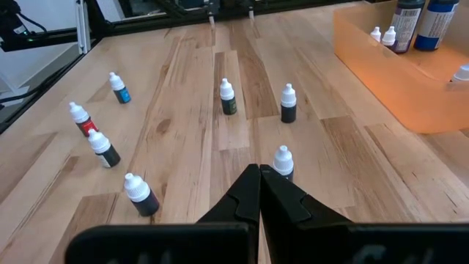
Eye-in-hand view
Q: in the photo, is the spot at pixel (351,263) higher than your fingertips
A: no
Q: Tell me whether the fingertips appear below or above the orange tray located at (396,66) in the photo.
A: below
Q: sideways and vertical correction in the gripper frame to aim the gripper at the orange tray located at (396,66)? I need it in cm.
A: right 15.9, up 3.3
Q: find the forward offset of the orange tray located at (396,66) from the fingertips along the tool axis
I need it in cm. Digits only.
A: 16.4
